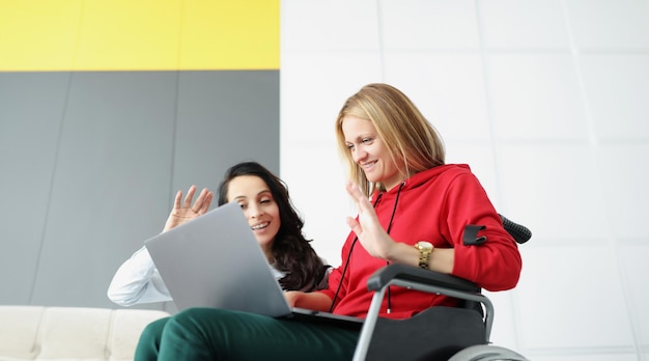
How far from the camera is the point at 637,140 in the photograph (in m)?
3.06

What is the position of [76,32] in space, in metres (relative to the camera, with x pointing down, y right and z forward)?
(-0.83, -1.40, 3.11)

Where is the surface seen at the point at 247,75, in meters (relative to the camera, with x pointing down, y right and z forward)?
(-0.59, -0.43, 3.06)

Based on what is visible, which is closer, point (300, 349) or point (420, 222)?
point (300, 349)

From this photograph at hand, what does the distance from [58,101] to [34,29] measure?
1.61ft

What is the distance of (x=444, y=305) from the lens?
129 centimetres

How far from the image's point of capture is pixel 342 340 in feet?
3.71

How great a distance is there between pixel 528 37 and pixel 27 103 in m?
2.84

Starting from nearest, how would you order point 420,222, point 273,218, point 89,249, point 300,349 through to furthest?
point 300,349, point 420,222, point 273,218, point 89,249

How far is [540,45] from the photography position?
10.6 feet

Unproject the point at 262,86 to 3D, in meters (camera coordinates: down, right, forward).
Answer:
(-0.52, -0.34, 3.04)

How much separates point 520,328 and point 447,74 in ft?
4.64

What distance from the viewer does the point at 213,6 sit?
10.5 ft

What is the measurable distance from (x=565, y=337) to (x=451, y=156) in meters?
1.06

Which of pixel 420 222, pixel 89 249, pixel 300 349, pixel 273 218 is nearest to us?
pixel 300 349

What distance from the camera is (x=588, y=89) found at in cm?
315

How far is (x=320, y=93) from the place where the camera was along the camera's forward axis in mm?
3012

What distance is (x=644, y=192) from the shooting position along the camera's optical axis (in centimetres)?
296

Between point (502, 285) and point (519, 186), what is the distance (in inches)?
71.5

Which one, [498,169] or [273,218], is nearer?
[273,218]

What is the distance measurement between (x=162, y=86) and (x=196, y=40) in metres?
0.34

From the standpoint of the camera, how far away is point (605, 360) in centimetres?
265

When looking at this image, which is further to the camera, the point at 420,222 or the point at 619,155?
the point at 619,155
